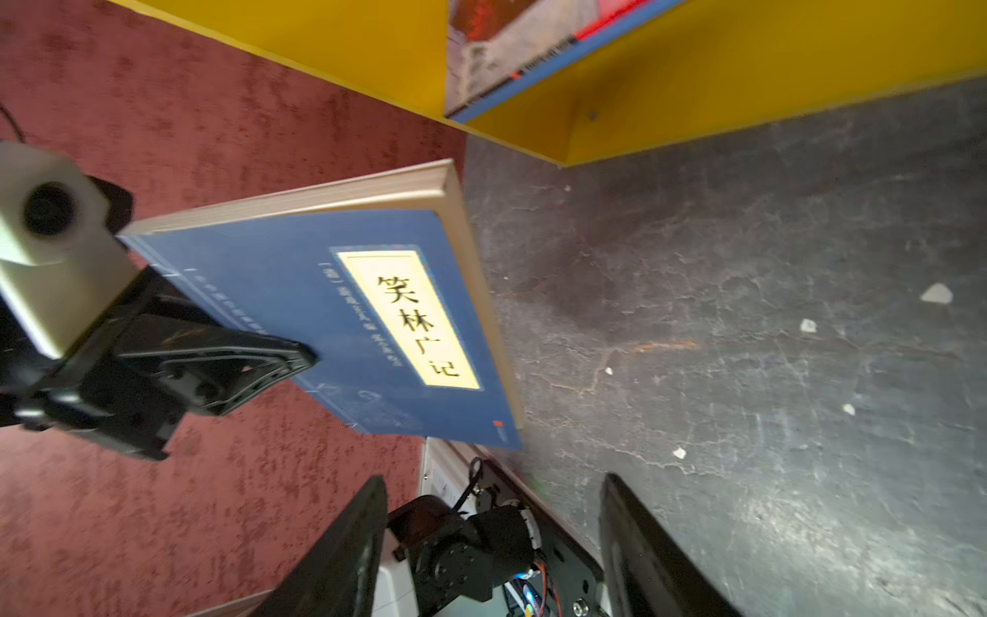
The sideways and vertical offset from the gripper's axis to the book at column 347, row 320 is sixty millimetres left and eleven millimetres up.
